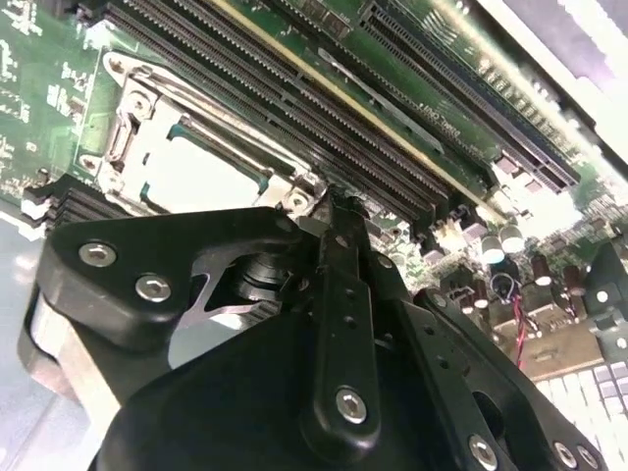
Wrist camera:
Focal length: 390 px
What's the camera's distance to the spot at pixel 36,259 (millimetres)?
201

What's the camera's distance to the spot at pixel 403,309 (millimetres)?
95

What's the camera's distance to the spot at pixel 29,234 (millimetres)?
189

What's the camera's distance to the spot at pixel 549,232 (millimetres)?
157

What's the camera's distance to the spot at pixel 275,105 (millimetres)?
135

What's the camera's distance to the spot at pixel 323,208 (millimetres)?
149

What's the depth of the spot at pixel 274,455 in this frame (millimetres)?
56

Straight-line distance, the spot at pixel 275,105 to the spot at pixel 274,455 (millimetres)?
110

